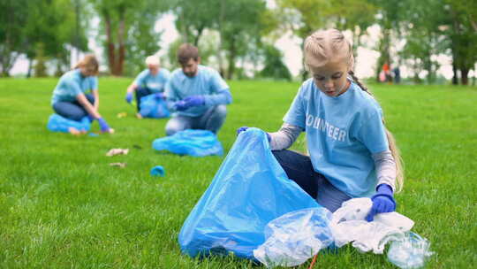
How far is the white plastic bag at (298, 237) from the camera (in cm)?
216.4
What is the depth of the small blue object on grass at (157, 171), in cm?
417.2
